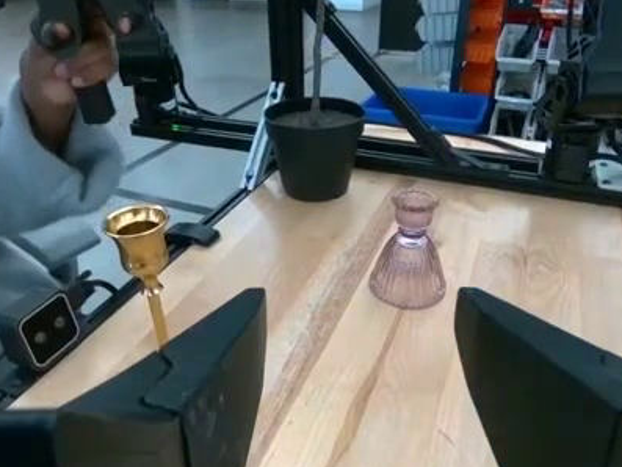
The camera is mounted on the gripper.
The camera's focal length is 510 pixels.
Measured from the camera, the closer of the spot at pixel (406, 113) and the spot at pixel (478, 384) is the spot at pixel (478, 384).
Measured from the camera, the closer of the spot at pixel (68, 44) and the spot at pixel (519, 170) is the spot at pixel (68, 44).
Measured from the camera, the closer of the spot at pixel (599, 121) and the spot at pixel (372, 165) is the spot at pixel (599, 121).
